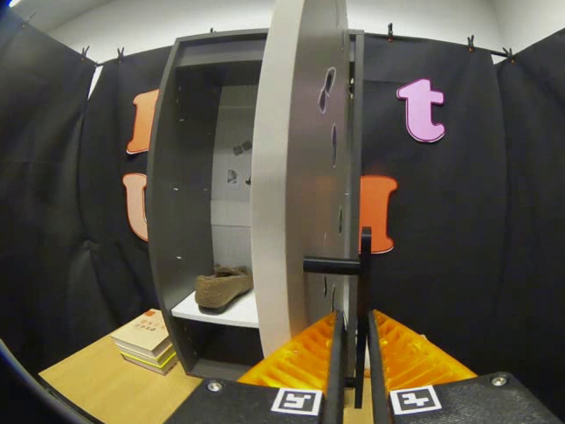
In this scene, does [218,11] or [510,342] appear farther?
[218,11]

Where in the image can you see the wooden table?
(113,389)

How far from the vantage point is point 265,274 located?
0.13m

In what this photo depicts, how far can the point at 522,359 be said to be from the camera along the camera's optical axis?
27.85 inches

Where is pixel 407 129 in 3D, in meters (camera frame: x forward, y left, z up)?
(0.904, -0.432, 0.336)

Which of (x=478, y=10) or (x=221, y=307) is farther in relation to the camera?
(x=478, y=10)

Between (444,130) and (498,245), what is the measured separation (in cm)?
55.4

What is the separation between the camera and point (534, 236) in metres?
0.76

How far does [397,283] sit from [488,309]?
43.4 centimetres

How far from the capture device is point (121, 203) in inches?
42.08

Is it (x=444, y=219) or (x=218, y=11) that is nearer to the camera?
(x=444, y=219)

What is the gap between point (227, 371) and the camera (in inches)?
21.83

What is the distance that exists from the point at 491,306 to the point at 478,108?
3.060ft

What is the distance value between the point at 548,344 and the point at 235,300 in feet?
3.71

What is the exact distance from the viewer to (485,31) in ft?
3.78

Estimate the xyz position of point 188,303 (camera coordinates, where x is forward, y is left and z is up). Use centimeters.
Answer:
(56.3, 21.1, -22.1)

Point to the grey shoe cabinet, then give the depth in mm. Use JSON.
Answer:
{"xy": [182, 202], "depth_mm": 617}

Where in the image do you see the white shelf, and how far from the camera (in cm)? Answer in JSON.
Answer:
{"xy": [231, 316], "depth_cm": 51.4}

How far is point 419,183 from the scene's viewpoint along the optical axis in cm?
90.8

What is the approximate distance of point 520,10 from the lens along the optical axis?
2.697 feet

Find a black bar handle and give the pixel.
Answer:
(361, 280)
